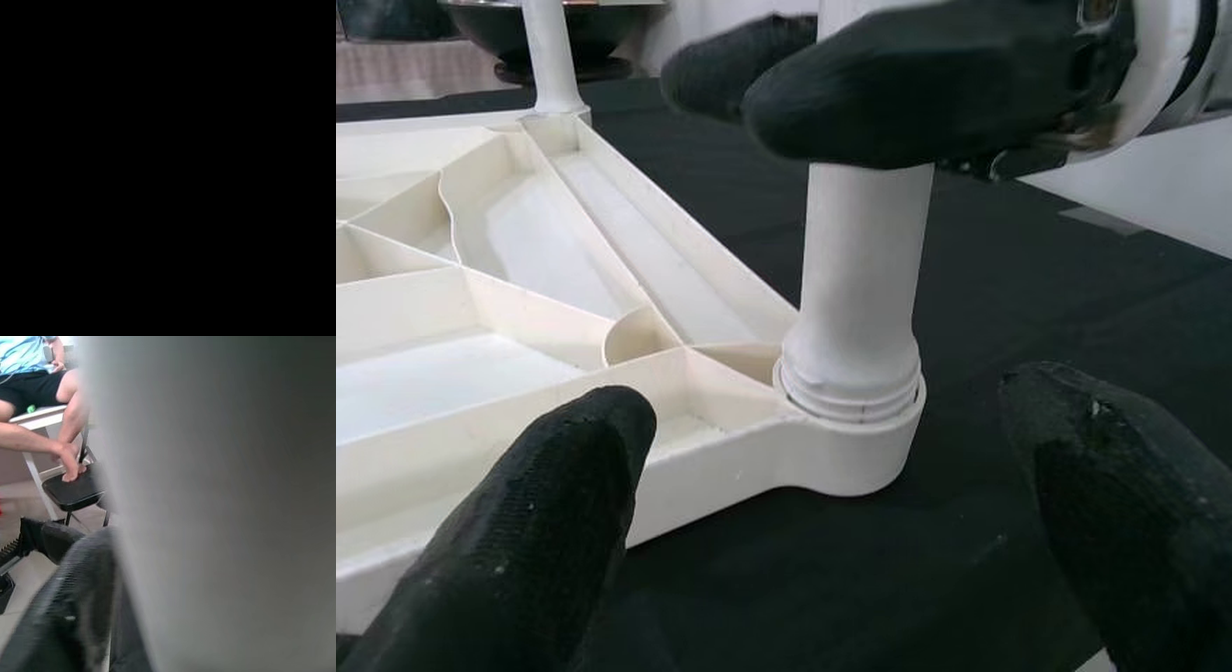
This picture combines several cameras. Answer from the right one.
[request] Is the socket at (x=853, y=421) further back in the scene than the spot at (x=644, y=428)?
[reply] yes
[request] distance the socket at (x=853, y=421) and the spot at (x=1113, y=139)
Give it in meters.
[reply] Roughly 0.104 meters.
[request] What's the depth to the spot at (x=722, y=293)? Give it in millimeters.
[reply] The depth is 284 millimeters.
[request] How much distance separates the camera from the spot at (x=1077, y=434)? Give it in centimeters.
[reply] Close to 7.7 centimeters.
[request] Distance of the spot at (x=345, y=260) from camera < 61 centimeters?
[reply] yes
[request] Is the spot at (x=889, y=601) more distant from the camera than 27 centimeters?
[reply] no
